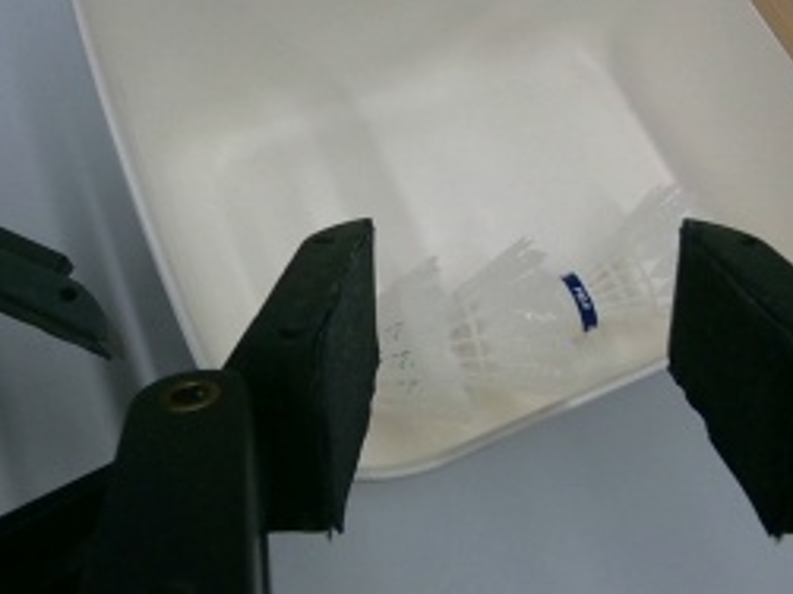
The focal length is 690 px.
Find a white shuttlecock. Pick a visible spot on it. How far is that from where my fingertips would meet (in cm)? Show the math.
Where the fingertips would meet: pixel (520, 269), depth ≈ 11.2 cm
White shuttlecock: pixel (418, 380), depth ≈ 25.0 cm
Ahead = object depth − fingertip depth = 25.0 − 11.2 = 13.8 cm
Right of the fingertips ≈ -2.6 cm
Down from the fingertips ≈ 4.9 cm
Straight-line distance = √(ahead² + right² + down²) = √(13.8² + (-2.6)² + 4.9²) = 14.9 cm
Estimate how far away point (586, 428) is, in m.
0.289
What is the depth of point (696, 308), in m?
0.095
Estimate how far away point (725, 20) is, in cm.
30.7
